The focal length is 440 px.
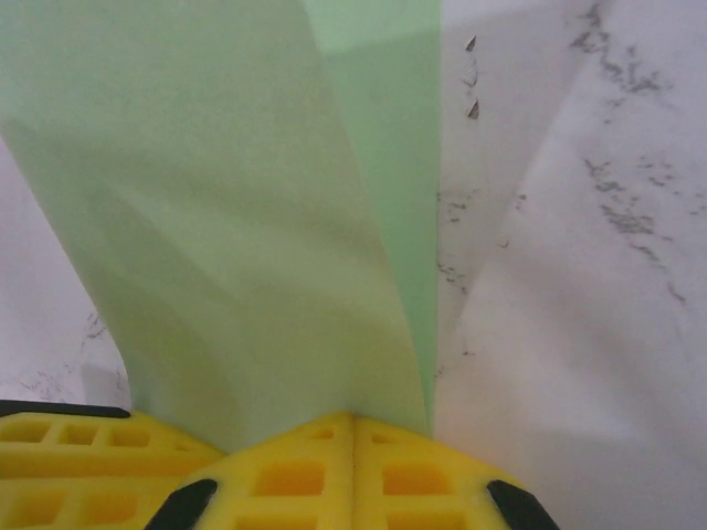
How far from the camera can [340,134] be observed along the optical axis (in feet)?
0.229

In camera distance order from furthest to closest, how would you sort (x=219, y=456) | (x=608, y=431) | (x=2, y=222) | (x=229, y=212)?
1. (x=2, y=222)
2. (x=219, y=456)
3. (x=229, y=212)
4. (x=608, y=431)

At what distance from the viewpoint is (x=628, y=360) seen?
0.058 meters

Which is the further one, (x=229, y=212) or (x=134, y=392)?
(x=134, y=392)

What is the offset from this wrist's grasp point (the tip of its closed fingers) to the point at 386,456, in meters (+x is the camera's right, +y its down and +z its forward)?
(0.005, -0.005, -0.022)

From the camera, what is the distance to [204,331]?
0.320ft

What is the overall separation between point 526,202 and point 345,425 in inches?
2.03

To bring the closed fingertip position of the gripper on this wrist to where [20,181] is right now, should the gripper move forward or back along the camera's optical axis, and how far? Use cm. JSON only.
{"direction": "forward", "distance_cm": 3.6}

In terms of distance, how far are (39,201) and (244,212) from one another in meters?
0.075

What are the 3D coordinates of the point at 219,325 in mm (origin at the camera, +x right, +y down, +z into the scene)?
(-29, 12, 95)

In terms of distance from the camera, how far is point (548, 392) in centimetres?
6.4

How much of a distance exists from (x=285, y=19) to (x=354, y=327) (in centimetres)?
5.2

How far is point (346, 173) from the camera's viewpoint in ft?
0.232

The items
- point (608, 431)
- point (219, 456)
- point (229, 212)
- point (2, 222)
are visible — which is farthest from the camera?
point (2, 222)

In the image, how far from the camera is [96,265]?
0.365ft

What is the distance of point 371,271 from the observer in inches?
2.84

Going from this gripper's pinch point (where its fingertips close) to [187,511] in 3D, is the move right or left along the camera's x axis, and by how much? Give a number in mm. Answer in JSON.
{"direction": "left", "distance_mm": 22}

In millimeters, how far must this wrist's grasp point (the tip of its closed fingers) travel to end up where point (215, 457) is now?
38

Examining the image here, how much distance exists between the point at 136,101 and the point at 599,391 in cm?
9.8

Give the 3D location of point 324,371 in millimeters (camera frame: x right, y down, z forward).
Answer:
(-6, 20, 83)

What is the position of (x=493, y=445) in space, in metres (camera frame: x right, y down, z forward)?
(0.023, 0.029, 0.070)

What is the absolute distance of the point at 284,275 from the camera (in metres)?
0.081

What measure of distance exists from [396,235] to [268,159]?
2.7 centimetres

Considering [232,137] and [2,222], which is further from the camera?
[2,222]

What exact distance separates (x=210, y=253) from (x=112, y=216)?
31mm

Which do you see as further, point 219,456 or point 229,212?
point 219,456

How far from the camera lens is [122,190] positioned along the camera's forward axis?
9.8cm
